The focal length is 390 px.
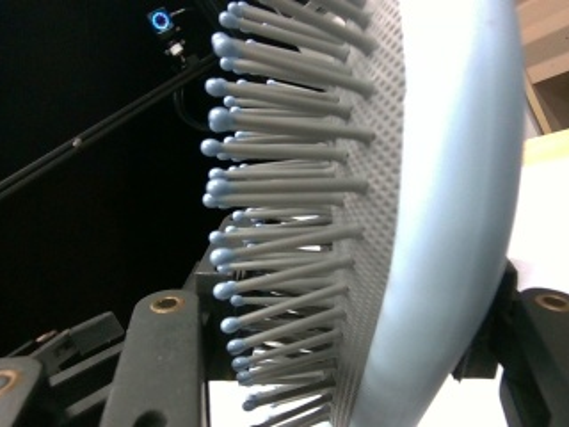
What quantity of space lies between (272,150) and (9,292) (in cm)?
132.6

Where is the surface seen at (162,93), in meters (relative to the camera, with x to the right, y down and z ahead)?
(-0.418, -0.414, 1.353)

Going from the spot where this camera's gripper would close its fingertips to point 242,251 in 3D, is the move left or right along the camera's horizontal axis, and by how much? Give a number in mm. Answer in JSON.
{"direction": "left", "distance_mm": 23}

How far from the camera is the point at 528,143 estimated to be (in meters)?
0.433

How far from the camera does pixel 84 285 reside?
1231 mm

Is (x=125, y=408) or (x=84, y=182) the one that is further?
(x=84, y=182)

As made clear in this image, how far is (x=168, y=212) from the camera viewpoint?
137.6cm

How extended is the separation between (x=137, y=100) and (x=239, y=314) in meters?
1.377

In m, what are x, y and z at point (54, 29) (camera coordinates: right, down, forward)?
(-0.691, -0.554, 1.191)

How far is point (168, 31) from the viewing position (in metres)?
1.384

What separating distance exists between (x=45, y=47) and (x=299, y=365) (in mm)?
1411

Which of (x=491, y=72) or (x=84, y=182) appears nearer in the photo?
(x=491, y=72)

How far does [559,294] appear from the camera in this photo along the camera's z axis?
0.235ft

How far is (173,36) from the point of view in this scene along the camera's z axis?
1395 mm

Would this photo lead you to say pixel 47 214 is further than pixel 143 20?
No

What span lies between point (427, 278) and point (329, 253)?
0.026m

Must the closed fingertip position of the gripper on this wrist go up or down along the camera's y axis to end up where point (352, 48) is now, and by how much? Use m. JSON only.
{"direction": "up", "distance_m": 0.036}

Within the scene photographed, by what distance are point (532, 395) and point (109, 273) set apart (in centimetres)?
135.6

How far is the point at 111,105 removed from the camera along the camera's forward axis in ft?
4.189

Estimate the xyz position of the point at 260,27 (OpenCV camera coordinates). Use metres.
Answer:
(-0.004, -0.035, 0.073)

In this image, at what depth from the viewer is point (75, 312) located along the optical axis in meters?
1.216

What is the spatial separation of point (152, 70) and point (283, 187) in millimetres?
1449

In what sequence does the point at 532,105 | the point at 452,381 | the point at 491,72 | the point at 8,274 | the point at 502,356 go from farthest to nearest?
the point at 532,105, the point at 8,274, the point at 452,381, the point at 502,356, the point at 491,72

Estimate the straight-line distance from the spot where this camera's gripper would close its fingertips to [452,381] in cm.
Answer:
17.8

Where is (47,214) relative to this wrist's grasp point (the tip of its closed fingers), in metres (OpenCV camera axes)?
(-0.712, -0.004, 1.058)

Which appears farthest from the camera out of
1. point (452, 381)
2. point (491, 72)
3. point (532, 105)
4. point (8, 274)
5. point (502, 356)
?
point (532, 105)

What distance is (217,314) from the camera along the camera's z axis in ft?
0.278
